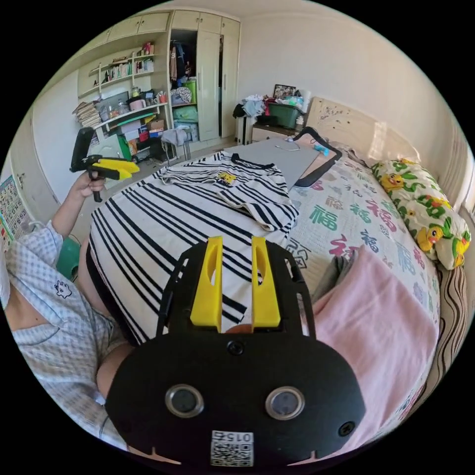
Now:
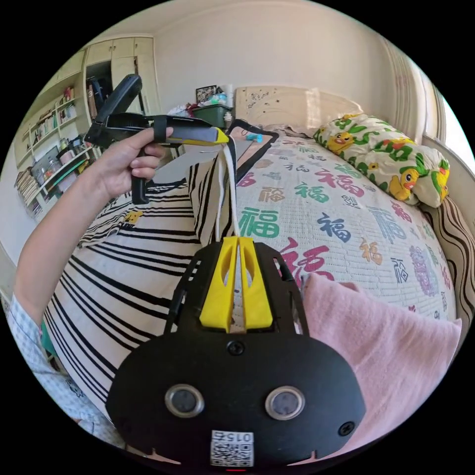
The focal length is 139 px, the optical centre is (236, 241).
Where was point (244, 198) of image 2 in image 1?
[315, 198]
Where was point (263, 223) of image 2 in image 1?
[327, 219]
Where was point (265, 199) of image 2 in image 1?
[330, 205]
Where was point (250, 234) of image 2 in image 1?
[319, 223]
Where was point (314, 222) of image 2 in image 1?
[358, 232]
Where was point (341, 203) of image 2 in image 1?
[378, 229]
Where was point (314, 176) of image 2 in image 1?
[365, 202]
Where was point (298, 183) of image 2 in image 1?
[352, 202]
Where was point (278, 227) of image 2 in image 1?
[336, 225]
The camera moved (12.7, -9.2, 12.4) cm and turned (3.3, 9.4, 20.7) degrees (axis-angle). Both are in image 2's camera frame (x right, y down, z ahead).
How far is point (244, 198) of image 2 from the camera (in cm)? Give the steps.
Same point in image 1: (315, 198)
Lens distortion: too large to triangulate
Depth ≈ 38.2 cm
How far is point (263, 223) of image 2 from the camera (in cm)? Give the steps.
Same point in image 1: (327, 219)
Lens distortion: too large to triangulate
Depth ≈ 30.9 cm
